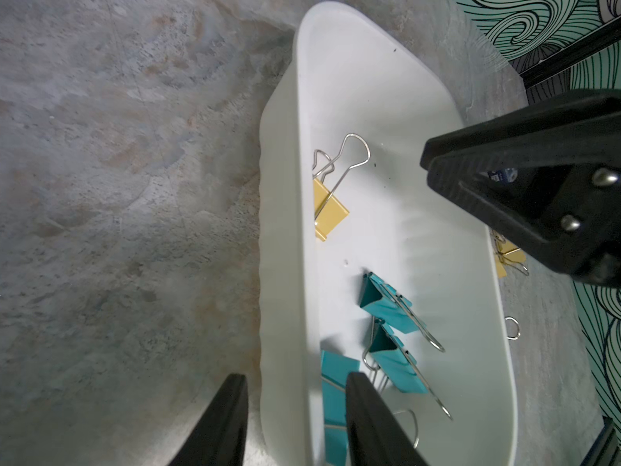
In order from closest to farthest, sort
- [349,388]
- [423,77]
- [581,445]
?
[349,388]
[423,77]
[581,445]

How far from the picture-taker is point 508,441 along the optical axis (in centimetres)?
14.9

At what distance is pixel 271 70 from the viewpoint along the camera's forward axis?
0.607ft

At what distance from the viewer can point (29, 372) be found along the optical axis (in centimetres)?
8.9

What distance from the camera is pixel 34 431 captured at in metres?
0.09

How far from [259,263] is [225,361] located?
0.05m

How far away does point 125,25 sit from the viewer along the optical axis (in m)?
0.13

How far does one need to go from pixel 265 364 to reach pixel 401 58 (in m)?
0.20

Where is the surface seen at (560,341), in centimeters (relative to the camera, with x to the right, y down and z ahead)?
(42.6, 17.3, 46.8)

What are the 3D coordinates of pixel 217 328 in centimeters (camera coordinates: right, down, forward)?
(-4.8, 4.6, 13.1)

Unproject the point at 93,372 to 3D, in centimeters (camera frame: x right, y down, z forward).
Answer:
(-8.7, 5.2, 9.9)

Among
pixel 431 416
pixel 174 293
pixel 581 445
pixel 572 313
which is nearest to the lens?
pixel 174 293

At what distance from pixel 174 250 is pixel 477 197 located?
15.8cm

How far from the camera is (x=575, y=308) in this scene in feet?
1.87

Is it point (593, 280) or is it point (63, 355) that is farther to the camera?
point (593, 280)

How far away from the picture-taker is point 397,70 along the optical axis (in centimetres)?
19.5

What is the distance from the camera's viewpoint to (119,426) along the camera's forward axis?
0.10 metres

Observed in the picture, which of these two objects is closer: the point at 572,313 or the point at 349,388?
the point at 349,388

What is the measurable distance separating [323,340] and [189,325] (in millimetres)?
81

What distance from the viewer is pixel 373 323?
0.19 meters

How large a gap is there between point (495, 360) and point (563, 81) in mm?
767

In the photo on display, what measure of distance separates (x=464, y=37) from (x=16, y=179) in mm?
596

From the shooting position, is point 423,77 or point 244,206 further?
point 423,77
